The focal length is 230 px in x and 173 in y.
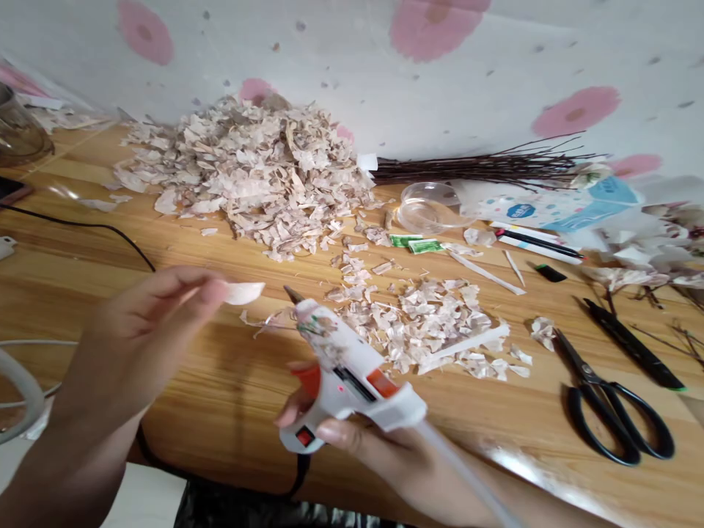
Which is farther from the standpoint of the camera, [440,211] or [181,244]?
[440,211]

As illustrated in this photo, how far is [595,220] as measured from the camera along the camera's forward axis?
17.53 inches

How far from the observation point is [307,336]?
0.152 meters

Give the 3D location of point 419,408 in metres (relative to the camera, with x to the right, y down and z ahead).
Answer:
(0.033, 0.100, 0.132)

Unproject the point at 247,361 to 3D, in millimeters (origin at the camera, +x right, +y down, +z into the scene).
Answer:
(-111, 138, 233)

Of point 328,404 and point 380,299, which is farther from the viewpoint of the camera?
point 380,299

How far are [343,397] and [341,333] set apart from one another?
0.047m

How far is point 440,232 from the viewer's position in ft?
1.338

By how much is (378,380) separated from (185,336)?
11.4 cm

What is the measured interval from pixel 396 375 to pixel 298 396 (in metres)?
0.147

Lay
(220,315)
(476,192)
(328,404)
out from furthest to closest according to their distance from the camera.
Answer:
(476,192) → (220,315) → (328,404)

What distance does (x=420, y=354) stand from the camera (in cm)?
28.6

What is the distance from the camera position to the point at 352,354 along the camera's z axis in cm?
14.0

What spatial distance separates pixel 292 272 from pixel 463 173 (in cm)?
33.2

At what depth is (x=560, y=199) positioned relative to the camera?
0.402m

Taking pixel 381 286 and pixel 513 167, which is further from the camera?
pixel 513 167

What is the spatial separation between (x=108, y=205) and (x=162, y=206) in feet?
0.248

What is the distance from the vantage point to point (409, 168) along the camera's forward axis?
16.88 inches

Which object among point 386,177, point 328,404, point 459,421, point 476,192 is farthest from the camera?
point 386,177

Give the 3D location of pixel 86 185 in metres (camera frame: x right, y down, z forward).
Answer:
(-0.477, -0.188, 0.328)

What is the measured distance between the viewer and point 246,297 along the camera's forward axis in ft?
0.409

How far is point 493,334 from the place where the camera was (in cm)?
32.4

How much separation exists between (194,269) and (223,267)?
17.8 cm
